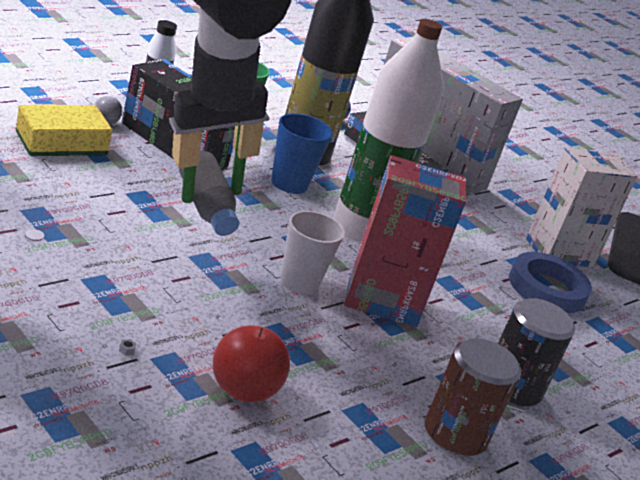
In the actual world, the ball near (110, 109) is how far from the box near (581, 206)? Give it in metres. The distance from the ball near (110, 109) to the box near (581, 206) is 0.68 metres.
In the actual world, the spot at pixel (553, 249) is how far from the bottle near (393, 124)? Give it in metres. The distance from the spot at pixel (553, 249) to the bottle near (393, 124) is 0.34 metres.
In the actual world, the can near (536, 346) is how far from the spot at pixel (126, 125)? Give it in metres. The distance from the can near (536, 346) to the spot at pixel (126, 125) is 0.71 metres.
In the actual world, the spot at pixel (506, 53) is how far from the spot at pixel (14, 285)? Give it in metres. The distance from the spot at pixel (506, 53) to the spot at pixel (14, 285) is 1.42 metres.
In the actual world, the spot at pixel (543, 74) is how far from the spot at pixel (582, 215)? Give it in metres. The distance from the spot at pixel (543, 74) to the spot at pixel (582, 215) is 0.80 metres.
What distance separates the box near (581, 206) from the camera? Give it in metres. The box near (581, 206) appears at a camera distance of 1.54 metres.
